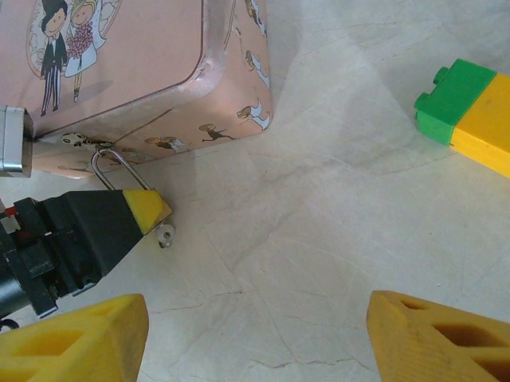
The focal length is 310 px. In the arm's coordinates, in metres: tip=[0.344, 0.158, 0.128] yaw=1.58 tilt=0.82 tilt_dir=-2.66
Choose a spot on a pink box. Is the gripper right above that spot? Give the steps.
Pink box: pixel (160, 64)
Spot straight below the gripper: (338, 288)
Gap right in the picture ≈ -0.070 m
Gap up in the picture ≈ 0.125 m
Picture right, in the arm's axes = (cos(yaw), sin(yaw)) = (cos(1.58), sin(1.58)) = (-0.009, 1.000)
Picture up, in the arm's axes = (-sin(yaw), cos(yaw)) = (-1.000, -0.009)
Move = gap right * picture right + gap up * picture up = -0.070 * (-0.009, 1.000) + 0.125 * (-1.000, -0.009) = (-0.124, -0.071) m
Goal = tip + move = (0.344, 0.158) + (-0.124, -0.071) = (0.220, 0.087) m
Length of the move = sqrt((-0.124)^2 + (-0.071)^2) = 0.143 m
Lined up (within 0.02 m)? 0.143 >= 0.02, so no
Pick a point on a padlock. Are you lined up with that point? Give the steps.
Padlock: pixel (112, 169)
Spot straight below the gripper: (338, 288)
Gap right in the picture ≈ -0.211 m
Gap up in the picture ≈ 0.111 m
Picture right, in the arm's axes = (cos(yaw), sin(yaw)) = (cos(1.58), sin(1.58)) = (-0.009, 1.000)
Picture up, in the arm's axes = (-sin(yaw), cos(yaw)) = (-1.000, -0.009)
Move = gap right * picture right + gap up * picture up = -0.211 * (-0.009, 1.000) + 0.111 * (-1.000, -0.009) = (-0.109, -0.212) m
Goal = tip + move = (0.344, 0.158) + (-0.109, -0.212) = (0.235, -0.054) m
Length of the move = sqrt((-0.109)^2 + (-0.212)^2) = 0.238 m
Lined up (within 0.02 m)? 0.238 >= 0.02, so no
